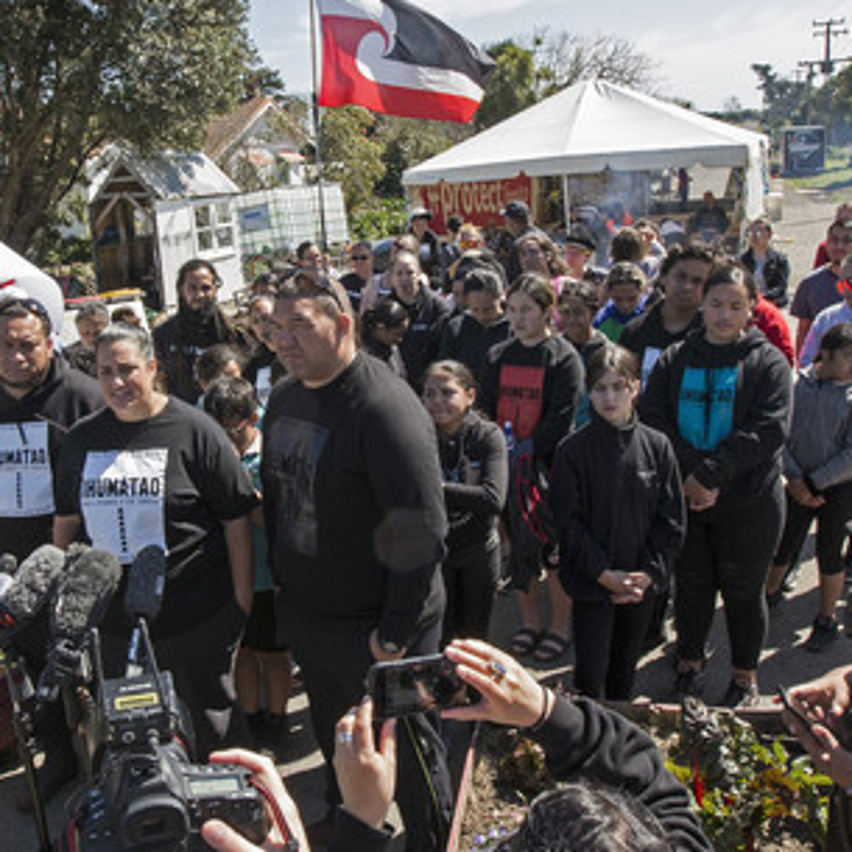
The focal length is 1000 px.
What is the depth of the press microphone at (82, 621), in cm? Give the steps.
Opposite edges: (75, 544), (56, 700)
Real size parallel to the image plane ≈ 34.2 cm
Apparent size = √((75 − 56)² + (700 − 544)²) = 157 px
Distance from the camera = focal length × real size ÷ apparent size = 1000 × 34.2 ÷ 157 = 217.8 cm
